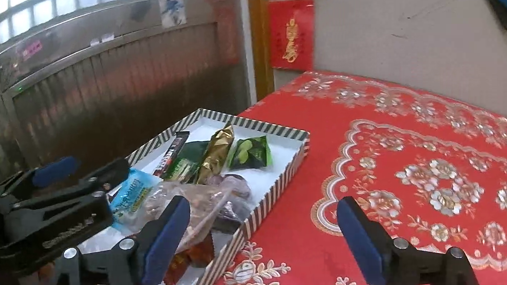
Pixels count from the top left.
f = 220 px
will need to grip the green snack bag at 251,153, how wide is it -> 56 mm.
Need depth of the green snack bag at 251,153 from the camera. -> 305 mm.
